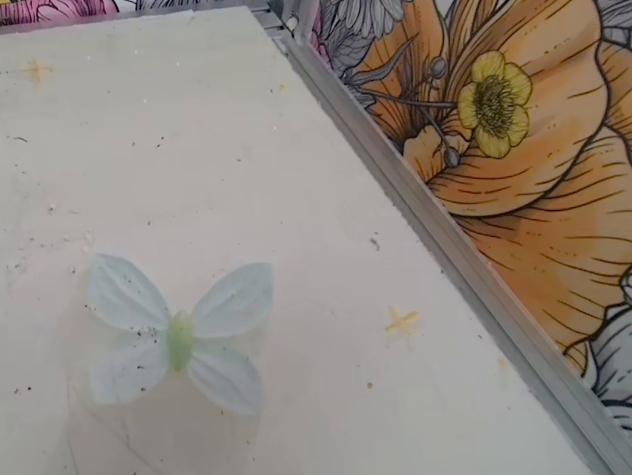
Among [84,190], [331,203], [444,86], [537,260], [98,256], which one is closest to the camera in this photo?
[98,256]

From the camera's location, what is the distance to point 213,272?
0.936 feet

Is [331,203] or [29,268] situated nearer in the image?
[29,268]

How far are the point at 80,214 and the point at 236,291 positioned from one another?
10.5 cm

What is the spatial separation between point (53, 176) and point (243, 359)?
162 mm

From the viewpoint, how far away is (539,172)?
0.36m

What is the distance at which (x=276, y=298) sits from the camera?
0.29 meters

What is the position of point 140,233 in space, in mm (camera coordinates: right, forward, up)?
(-105, 287, 2)

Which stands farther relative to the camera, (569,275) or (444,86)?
(444,86)

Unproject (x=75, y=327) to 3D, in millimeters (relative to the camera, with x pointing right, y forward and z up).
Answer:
(-124, 241, -44)

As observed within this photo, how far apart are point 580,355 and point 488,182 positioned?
0.12 m

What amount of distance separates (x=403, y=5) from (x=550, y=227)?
191mm

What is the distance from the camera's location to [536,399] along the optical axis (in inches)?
11.62

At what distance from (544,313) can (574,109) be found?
125 mm

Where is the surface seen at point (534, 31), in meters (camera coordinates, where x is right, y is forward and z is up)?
(0.125, 0.347, 0.116)

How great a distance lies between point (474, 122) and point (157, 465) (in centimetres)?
30.5

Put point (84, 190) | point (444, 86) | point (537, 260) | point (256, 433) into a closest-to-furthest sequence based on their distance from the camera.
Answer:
1. point (256, 433)
2. point (84, 190)
3. point (537, 260)
4. point (444, 86)

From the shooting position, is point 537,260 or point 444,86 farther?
point 444,86

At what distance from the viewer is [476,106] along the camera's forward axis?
393mm

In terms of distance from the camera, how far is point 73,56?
36.6 cm

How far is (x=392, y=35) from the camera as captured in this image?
0.44 meters

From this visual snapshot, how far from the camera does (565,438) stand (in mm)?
286

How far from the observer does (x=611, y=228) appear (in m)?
0.34
